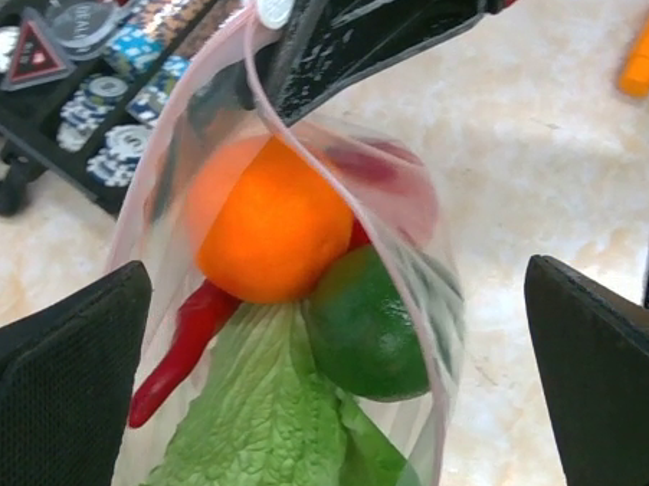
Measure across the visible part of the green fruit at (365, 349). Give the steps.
Actual span ~ 5.5 cm
Opposite edges: (335, 264), (384, 400)
Span in pixels = sqrt((384 - 335)**2 + (400 - 264)**2) = 145 px
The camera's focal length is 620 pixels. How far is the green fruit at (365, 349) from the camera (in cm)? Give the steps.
Depth = focal length * actual span / span in pixels = 620 * 5.5 / 145 = 23.5 cm
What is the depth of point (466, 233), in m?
0.47
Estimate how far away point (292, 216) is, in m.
0.24
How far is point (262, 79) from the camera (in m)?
0.19
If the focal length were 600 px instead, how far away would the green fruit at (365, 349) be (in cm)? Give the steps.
Depth = focal length * actual span / span in pixels = 600 * 5.5 / 145 = 22.8 cm
